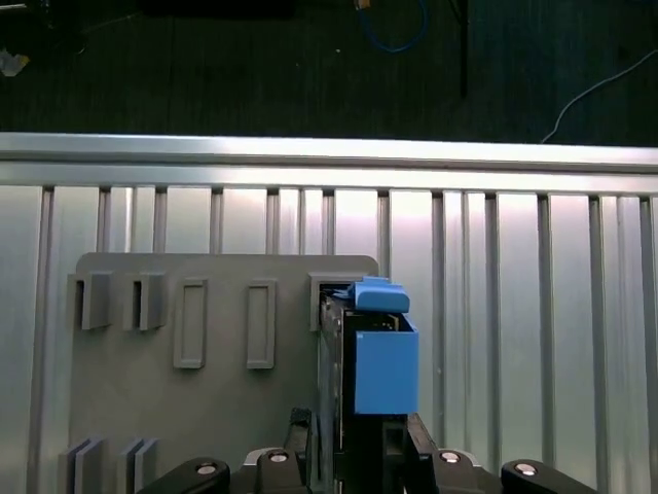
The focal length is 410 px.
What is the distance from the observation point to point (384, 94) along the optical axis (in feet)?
3.692

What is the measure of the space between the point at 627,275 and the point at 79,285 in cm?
38.2

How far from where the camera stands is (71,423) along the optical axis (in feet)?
0.880

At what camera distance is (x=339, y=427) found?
0.128 metres

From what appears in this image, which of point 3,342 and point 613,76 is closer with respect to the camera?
point 3,342

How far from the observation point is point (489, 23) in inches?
45.46

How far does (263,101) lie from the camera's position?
3.638 ft

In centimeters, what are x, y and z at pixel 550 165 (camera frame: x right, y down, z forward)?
(16.5, -6.5, 30.1)

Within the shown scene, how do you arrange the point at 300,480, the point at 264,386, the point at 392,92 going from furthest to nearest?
the point at 392,92 → the point at 264,386 → the point at 300,480

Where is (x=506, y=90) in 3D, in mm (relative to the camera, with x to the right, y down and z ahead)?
(503, -461, 1146)

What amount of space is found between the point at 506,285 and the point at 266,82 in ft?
3.277

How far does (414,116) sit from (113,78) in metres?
0.832

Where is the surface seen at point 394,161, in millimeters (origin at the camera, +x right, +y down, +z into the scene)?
(47, -66, 295)

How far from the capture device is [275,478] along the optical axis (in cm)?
9.4

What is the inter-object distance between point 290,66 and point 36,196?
0.966 meters

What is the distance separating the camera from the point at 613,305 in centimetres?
29.8

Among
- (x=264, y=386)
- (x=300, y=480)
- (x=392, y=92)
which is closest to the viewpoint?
(x=300, y=480)

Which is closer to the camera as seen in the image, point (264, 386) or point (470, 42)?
point (264, 386)

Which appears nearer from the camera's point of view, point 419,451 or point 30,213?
point 419,451

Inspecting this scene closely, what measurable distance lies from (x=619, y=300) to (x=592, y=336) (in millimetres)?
34

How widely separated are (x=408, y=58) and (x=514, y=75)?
30.9 cm

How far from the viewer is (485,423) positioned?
0.288 metres

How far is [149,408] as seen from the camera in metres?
0.269
